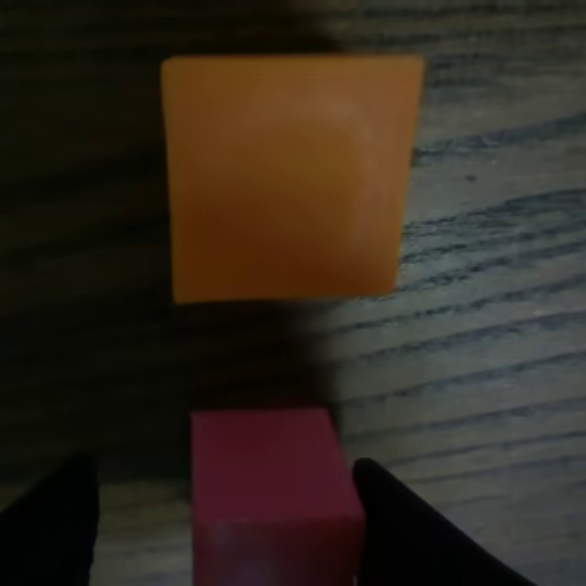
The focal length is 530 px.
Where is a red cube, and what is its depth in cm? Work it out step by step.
Location: (277, 505)
Opposite edges: (192, 497), (357, 497)
Apparent size = 357 - 192 = 165 px
Actual size ≈ 2.4 cm
Depth = focal length · actual size / apparent size = 530 · 2.4 / 165 = 7.7 cm
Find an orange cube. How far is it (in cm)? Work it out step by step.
Location: (290, 127)
Opposite edges: (292, 56), (296, 296)
Apparent size = √((296 - 292)² + (296 - 56)²) = 240 px
Actual size ≈ 2.5 cm
Depth = focal length · actual size / apparent size = 530 · 2.5 / 240 = 5.5 cm
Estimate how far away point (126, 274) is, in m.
0.088
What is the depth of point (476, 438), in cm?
10.7
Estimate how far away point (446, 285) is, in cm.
9.2
